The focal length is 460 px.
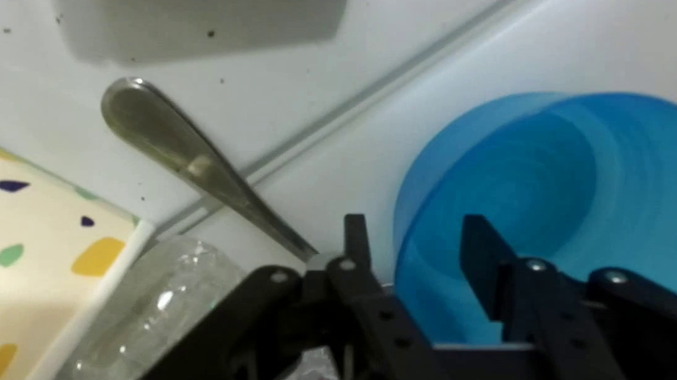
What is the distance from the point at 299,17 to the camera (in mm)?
165

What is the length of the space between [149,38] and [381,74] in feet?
0.282

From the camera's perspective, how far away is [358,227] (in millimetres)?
152

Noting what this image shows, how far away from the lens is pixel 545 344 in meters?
0.088

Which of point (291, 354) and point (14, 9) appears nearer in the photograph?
point (291, 354)

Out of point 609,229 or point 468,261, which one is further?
point 609,229

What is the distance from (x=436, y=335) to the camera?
0.630ft

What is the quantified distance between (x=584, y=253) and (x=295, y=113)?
149 mm

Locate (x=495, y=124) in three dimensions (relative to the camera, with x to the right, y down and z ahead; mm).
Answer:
(59, -24, 173)

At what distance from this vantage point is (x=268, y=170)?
0.189 m

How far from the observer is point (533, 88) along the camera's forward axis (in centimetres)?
19.2

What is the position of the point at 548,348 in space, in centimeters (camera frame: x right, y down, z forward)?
(4.0, 3.0, 8.7)

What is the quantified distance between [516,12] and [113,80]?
154 millimetres

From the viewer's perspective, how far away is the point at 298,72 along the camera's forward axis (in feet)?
0.570

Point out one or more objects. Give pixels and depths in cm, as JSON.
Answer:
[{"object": "spoon", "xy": [202, 164], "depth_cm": 18.3}]

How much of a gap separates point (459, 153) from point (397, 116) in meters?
0.031

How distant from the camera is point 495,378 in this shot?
3.43 inches

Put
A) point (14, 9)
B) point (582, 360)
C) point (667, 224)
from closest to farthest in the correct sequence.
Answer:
point (582, 360) → point (14, 9) → point (667, 224)
